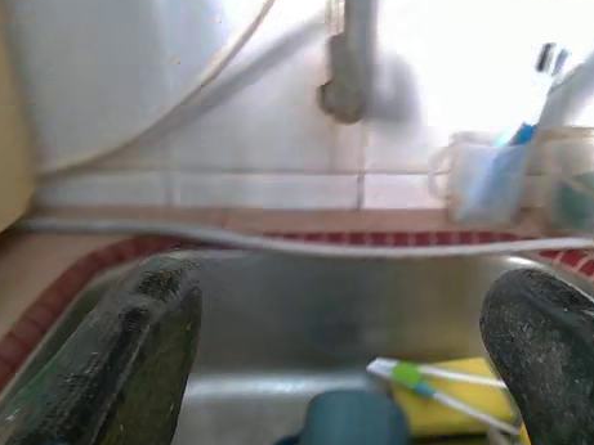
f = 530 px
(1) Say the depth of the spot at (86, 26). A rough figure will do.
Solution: Around 18 inches.
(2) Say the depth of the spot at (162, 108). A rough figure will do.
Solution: Around 19 inches.
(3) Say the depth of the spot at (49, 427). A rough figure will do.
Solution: Around 2 inches.
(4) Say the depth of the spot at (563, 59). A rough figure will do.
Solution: Around 16 inches.
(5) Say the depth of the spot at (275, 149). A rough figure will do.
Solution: Around 20 inches.
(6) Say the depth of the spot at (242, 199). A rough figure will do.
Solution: Around 20 inches.
